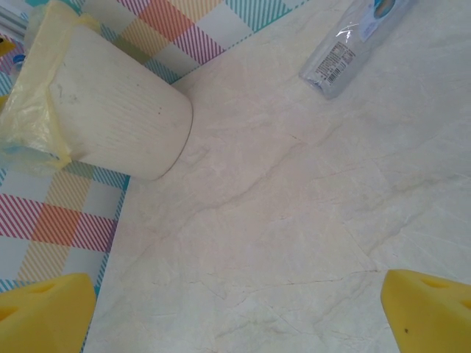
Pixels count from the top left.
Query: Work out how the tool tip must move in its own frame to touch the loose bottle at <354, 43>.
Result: 13.8 cm to the right; 6.5 cm up; 29.8 cm forward.
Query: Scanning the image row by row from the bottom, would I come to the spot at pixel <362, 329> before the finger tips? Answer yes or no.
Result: Yes.
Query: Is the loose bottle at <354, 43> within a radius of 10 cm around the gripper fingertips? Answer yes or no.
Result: No.
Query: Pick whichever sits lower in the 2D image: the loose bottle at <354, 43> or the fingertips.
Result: The fingertips.
